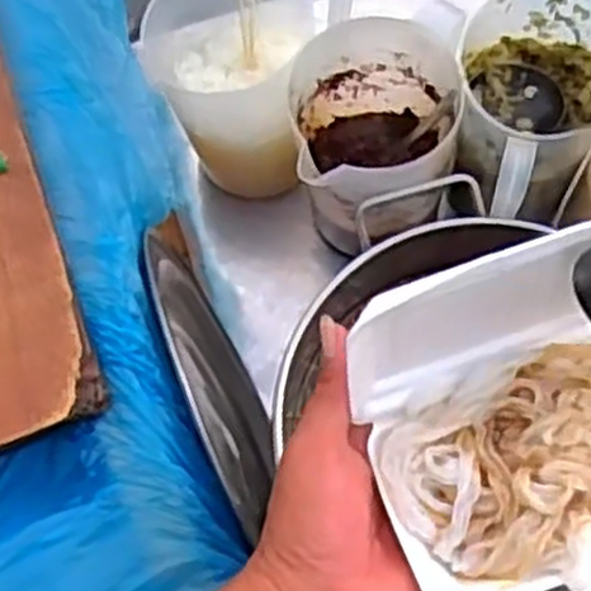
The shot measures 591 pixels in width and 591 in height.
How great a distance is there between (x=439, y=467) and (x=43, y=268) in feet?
0.826

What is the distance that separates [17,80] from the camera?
610 mm

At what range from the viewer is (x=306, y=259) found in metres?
0.910

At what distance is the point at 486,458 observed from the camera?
1.524ft

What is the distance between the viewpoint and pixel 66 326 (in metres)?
0.544

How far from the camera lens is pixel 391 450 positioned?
48.4cm

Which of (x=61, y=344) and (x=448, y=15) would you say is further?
(x=448, y=15)

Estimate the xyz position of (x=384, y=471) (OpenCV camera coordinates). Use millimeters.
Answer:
(45, 87, 483)

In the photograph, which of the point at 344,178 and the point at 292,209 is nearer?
the point at 344,178

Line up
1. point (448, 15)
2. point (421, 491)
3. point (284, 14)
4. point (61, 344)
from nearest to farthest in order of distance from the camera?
point (421, 491) < point (61, 344) < point (448, 15) < point (284, 14)

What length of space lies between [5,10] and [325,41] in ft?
0.848

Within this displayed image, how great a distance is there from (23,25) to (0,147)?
0.347 feet

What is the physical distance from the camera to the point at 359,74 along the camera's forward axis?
0.818 m

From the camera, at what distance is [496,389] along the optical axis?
1.575ft

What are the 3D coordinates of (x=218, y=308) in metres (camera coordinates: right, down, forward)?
(-0.074, 0.012, 0.932)

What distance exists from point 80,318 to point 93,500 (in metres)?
0.100

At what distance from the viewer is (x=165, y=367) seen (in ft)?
1.798

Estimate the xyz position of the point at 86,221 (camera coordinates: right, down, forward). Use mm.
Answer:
(-125, -45, 579)

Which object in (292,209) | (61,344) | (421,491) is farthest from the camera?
(292,209)

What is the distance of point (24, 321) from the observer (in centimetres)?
54.5

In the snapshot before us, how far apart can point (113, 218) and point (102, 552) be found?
199mm

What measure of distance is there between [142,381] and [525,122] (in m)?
0.419

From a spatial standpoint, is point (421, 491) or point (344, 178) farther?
point (344, 178)
